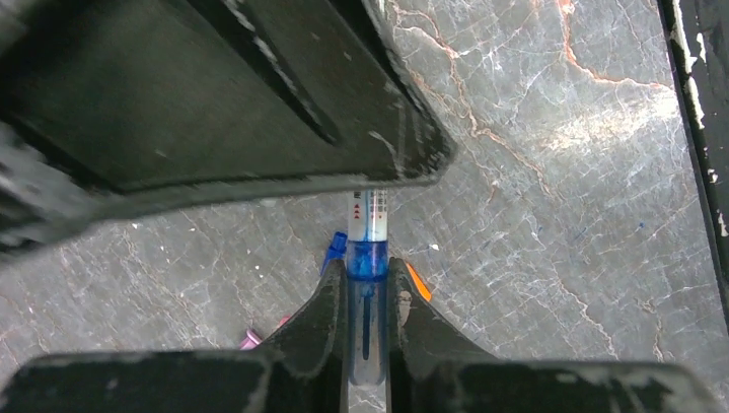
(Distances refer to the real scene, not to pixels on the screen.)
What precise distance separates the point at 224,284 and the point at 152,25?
290mm

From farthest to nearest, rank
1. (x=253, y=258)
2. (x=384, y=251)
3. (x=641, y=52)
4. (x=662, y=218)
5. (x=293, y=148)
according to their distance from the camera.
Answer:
1. (x=253, y=258)
2. (x=662, y=218)
3. (x=641, y=52)
4. (x=384, y=251)
5. (x=293, y=148)

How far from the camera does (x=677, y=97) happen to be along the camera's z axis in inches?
9.50

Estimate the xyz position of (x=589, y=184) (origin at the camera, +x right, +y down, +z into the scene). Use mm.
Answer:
(138, -14, 264)

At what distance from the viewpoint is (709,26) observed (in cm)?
22.8

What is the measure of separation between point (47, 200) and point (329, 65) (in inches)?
2.07

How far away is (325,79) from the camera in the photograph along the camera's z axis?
0.087 metres

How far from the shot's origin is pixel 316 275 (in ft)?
1.047

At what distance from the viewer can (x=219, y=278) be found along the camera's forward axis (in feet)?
1.103

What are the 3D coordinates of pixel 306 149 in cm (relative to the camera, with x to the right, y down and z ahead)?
(-1.1, -1.1, 8.7)

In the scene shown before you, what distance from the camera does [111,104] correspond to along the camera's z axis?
67mm

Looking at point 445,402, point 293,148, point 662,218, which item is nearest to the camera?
point 445,402

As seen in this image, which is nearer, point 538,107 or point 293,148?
point 293,148

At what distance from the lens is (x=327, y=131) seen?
89 mm

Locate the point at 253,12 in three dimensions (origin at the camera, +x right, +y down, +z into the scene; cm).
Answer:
(-1.9, -3.3, 7.6)

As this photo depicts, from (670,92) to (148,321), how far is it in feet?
1.322

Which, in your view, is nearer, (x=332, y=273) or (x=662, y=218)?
(x=332, y=273)

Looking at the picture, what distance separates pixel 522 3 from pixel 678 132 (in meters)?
0.117

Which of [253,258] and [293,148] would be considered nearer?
[293,148]

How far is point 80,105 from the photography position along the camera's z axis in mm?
64

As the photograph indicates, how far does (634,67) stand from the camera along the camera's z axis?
0.792 feet

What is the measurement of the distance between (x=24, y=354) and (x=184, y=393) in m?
0.487

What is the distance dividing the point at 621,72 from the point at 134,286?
1.231ft
